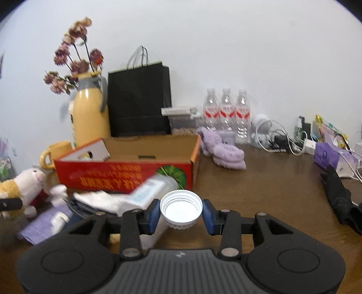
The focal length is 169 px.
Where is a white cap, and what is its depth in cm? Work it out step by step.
Location: (181, 209)
Edge pixels: (162, 214), (202, 203)
Apparent size = √((202 - 162)² + (214 - 203)²) = 41 px
Real size ≈ 3.1 cm
Distance from the camera = focal length · real size / apparent size = 169 · 3.1 / 41 = 12.8 cm
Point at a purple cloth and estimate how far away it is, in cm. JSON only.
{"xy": [45, 224], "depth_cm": 17.6}
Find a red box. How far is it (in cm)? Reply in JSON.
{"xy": [127, 174], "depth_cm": 28.5}
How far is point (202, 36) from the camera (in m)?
0.548
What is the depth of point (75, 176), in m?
0.311
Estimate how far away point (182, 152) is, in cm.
48.9
